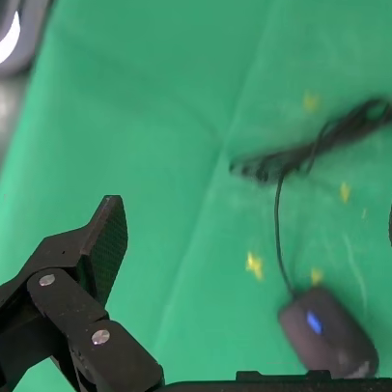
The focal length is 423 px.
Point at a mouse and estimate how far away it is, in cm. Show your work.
Pixel: (327, 332)
Edge pixels: (301, 361), (354, 317)
Size in pixels = √((354 − 301)² + (361 − 317)²) = 69 px
Actual size ≈ 5.8 cm
Depth = focal length × actual size ÷ size in pixels = 423 × 5.8 ÷ 69 = 35.6 cm
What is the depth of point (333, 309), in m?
0.355
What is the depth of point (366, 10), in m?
0.345
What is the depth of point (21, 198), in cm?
33.4
